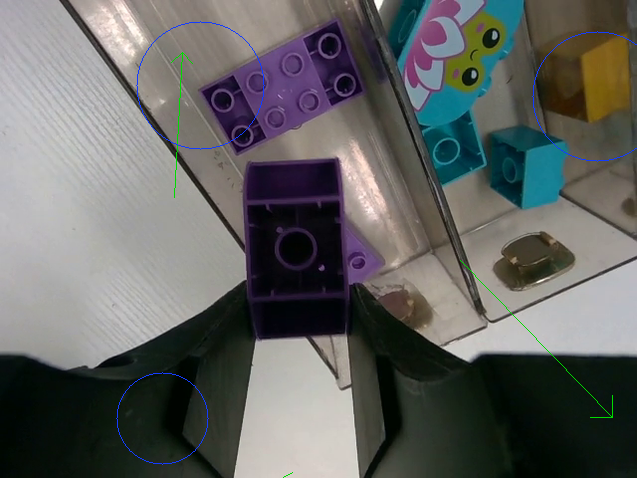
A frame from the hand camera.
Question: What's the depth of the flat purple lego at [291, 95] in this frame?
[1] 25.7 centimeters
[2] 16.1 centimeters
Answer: 2

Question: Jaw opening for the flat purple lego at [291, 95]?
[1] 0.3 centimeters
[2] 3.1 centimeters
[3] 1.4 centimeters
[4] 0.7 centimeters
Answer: 2

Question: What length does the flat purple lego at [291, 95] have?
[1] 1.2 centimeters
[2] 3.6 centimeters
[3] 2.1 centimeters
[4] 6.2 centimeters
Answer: 4

